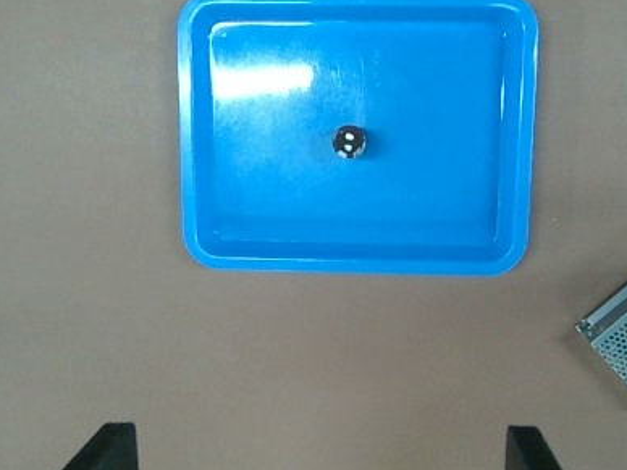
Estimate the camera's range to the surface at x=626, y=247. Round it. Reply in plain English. The surface at x=626, y=247 sits 24 inches from the camera.
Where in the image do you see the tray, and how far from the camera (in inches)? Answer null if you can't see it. x=197, y=138, 24 inches
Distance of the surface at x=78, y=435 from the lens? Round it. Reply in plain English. Along the camera's viewing axis, the surface at x=78, y=435 is 28 inches out.
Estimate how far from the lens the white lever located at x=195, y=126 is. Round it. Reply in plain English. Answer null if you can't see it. null
